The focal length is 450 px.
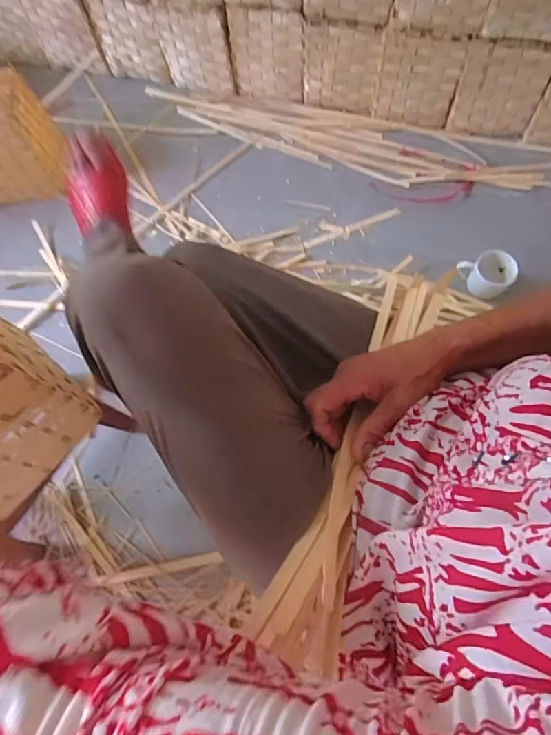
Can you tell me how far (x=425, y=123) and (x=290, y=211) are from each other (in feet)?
1.264

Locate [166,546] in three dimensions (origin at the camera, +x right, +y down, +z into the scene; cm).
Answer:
(-20.6, 33.8, 84.5)

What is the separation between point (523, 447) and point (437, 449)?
70 millimetres

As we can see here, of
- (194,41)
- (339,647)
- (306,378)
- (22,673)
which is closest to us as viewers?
(22,673)

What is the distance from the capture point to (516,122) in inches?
39.51

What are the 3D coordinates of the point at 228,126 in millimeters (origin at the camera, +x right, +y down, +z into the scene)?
(-121, -616, 1145)

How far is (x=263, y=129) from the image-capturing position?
1.143 metres

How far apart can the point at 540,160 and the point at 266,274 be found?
89.5 cm

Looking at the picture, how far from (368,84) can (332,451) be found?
0.985 metres

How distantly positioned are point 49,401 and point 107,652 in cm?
31.5

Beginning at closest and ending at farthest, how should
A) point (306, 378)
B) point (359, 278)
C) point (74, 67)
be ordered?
point (306, 378) → point (359, 278) → point (74, 67)

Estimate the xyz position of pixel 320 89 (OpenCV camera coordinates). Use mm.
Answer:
(110, -676, 1087)

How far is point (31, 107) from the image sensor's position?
1056mm

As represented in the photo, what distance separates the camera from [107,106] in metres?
1.193

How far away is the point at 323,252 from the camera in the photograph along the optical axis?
3.311 feet

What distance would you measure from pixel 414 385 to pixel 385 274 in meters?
0.641

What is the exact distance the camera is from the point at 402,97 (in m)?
1.033

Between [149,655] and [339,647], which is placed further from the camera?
[339,647]

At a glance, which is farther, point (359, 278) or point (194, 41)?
point (194, 41)

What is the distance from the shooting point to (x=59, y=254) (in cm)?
107.7

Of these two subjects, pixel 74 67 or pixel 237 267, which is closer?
pixel 237 267

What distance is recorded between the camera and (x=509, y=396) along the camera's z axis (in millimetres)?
294

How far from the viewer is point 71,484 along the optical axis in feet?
2.919
